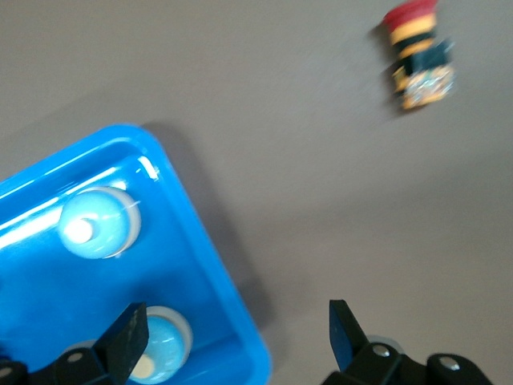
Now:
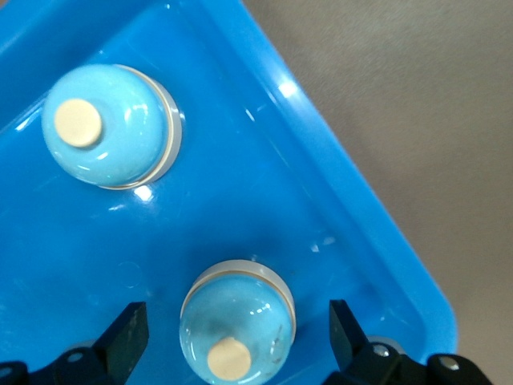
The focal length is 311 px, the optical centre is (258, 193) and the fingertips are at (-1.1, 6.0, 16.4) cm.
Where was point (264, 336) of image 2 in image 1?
[164, 355]
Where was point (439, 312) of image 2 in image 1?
[264, 362]
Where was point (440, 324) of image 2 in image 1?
[263, 369]
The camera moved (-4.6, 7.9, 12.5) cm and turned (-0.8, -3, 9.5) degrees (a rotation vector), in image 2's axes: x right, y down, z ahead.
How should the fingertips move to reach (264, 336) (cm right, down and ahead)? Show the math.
Match in image 1: (164, 355)
Lens distortion: small
Without the rotation = (164, 355) rotated by (0.8, 3, -9.5) degrees = (209, 359)
Disparity in x = 209 - 264 = -55 px
Pixels from centre = 209 - 258 = -49 px
Depth = (focal length * move right - pixels from centre * move ahead) / disparity = (311 * (-4.6) - (-49) * 12.5) / (-55) = (-1430.6 - (-612.5)) / (-55) = -818.1 / (-55) = 14.9 cm
Right of the camera = (x - centre x) * depth / focal length = (264 - 258) * 14.9 / 311 = 0.3 cm
Down from the camera = (y - centre y) * depth / focal length = (336 - 193) * 14.9 / 311 = 6.9 cm
Offset = (right, down, depth) - fingertips = (0.3, 6.9, 14.9) - (-1.1, 6.0, 16.4) = (1.4, 0.9, -1.5) cm
Would the fingertips close on that exact spot? yes
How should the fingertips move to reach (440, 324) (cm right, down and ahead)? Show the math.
Match in image 1: (263, 369)
Lens distortion: small
Without the rotation = (263, 369) rotated by (0.8, 3, -9.5) degrees = (308, 360)
Disparity in x = 308 - 440 = -132 px
Pixels from centre = 308 - 258 = 50 px
Depth = (focal length * move right - pixels from centre * move ahead) / disparity = (311 * (-4.6) - 50 * 12.5) / (-132) = (-1430.6 - 625) / (-132) = -2055.6 / (-132) = 15.6 cm
Right of the camera = (x - centre x) * depth / focal length = (440 - 258) * 15.6 / 311 = 9.1 cm
Down from the camera = (y - centre y) * depth / focal length = (324 - 193) * 15.6 / 311 = 6.6 cm
Offset = (right, down, depth) - fingertips = (9.1, 6.6, 15.6) - (-1.1, 6.0, 16.4) = (10.2, 0.6, -0.8) cm
Would the fingertips close on that exact spot? no
